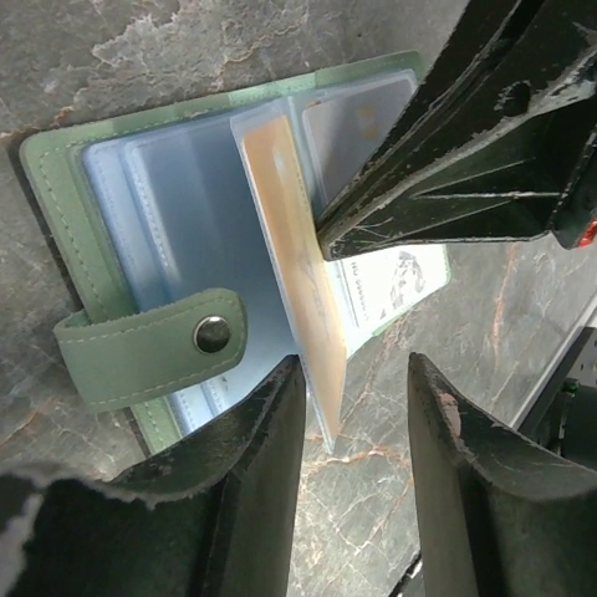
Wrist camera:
From the TCP, which is closer: the sage-green card holder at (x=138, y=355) or the green cover at (x=51, y=149)? Answer: the sage-green card holder
